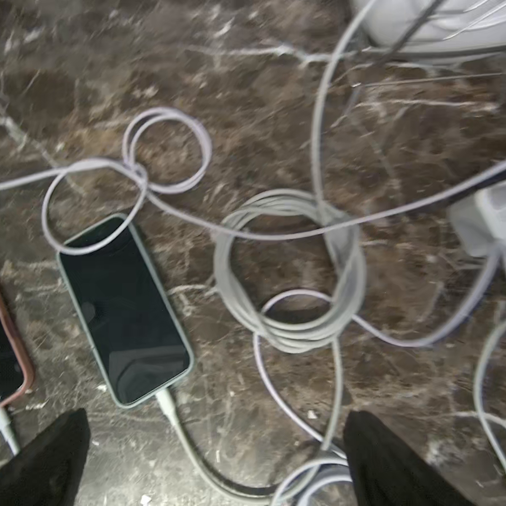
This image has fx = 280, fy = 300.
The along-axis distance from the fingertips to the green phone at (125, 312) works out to 13.7 centimeters.
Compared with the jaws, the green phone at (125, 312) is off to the left.
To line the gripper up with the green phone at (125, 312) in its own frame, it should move 7.6 centimeters to the left and 6.0 centimeters down.
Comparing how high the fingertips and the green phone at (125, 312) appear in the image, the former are lower.
